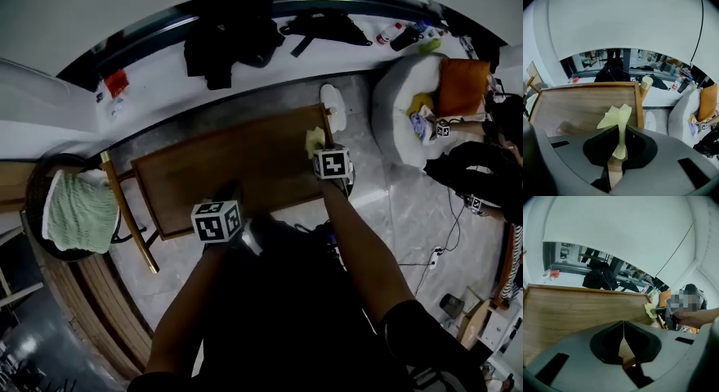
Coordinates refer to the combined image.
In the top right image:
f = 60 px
1. Is pixel (x=664, y=68) nearer the camera than the pale yellow cloth at (x=616, y=113), or is it the reverse? Return JSON.
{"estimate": "pale yellow cloth at (x=616, y=113)"}
2. camera to pixel (x=607, y=90) distance pls
(in cm) Return JSON.
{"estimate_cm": 16.5}
3. What is the depth value of pixel (x=611, y=112) (cm)? Return JSON.
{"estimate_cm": 13.4}
4. what is distance of pixel (x=621, y=81) to the camera
(in cm) Return JSON.
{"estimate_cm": 61.1}
5. Checking: how far is pixel (x=602, y=99) from my camera right now (cm)? Return JSON.
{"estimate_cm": 15.0}
6. distance pixel (x=584, y=126) and pixel (x=602, y=99)
(in cm) Return JSON.
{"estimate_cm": 8.1}
7. Depth reading at pixel (x=584, y=126) (cm)? Return JSON.
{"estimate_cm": 11.4}
8. Please tell me the depth of pixel (x=616, y=121) as seen from the camera. (in cm) Return JSON.
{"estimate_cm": 12.2}
